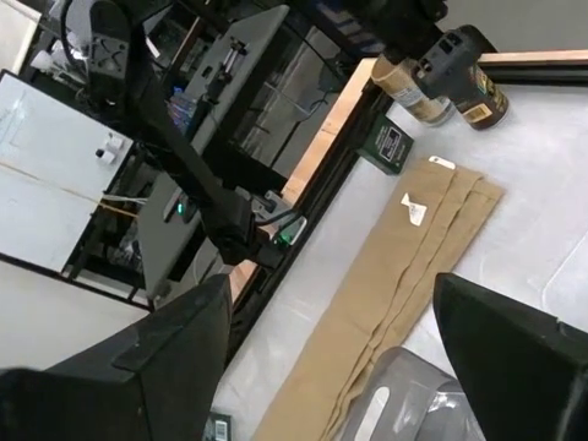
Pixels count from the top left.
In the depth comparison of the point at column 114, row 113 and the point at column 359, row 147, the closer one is the point at column 114, row 113.
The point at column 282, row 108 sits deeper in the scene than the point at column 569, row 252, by 2.98 m.
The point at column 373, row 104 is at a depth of 0.67 m.
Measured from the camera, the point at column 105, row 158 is 2.95 m away.
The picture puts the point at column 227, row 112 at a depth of 0.93 m.
